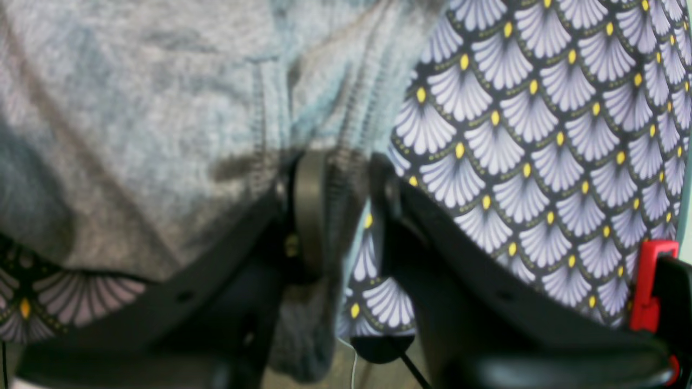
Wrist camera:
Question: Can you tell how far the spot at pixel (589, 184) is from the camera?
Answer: ~0.153 metres

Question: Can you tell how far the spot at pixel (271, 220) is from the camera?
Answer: ~0.082 metres

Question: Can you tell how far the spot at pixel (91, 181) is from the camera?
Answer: ~0.087 metres

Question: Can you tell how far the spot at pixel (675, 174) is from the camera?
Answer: ~0.166 metres

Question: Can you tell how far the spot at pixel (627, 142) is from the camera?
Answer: ~0.154 metres

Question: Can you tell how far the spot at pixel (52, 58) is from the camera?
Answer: ~0.080 metres

